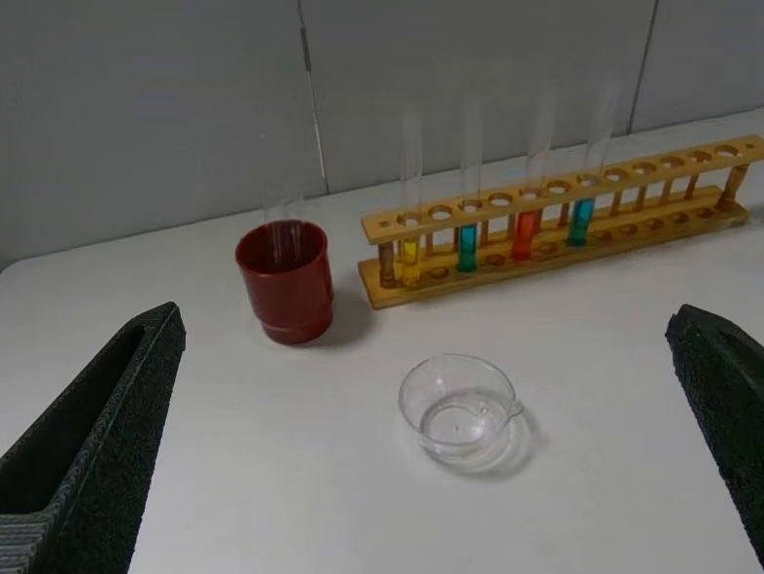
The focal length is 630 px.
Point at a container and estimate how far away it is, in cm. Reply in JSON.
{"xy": [463, 412], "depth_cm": 50.9}
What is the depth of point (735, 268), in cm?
59.5
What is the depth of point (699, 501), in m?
0.440
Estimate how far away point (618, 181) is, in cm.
56.5
